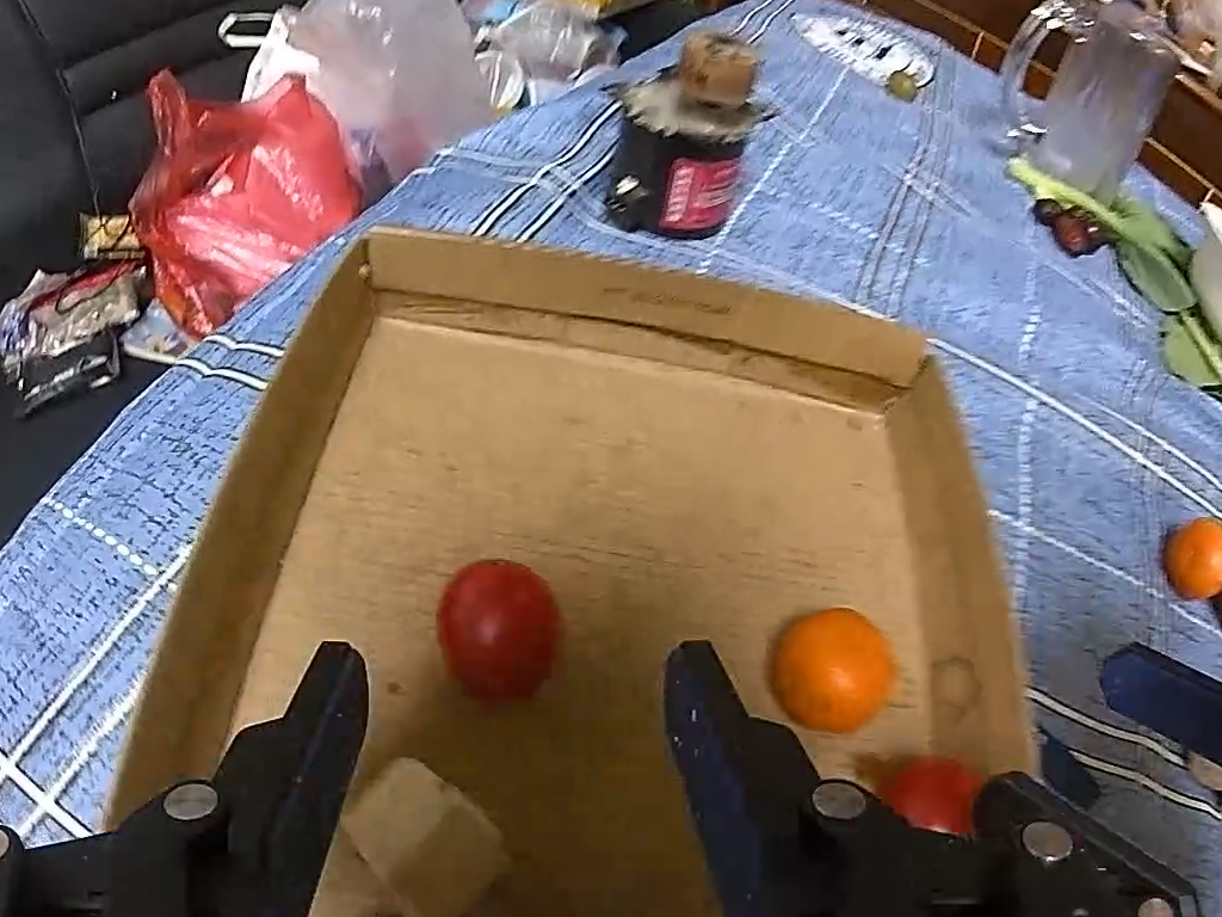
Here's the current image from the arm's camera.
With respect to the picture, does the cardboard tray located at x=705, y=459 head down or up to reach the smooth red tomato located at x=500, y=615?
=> down
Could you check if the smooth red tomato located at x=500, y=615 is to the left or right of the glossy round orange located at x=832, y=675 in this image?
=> left
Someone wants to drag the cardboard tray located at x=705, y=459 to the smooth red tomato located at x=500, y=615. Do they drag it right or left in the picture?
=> left
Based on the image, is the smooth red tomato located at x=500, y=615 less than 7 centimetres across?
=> yes
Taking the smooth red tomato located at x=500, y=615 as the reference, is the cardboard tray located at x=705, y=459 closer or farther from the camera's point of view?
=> farther
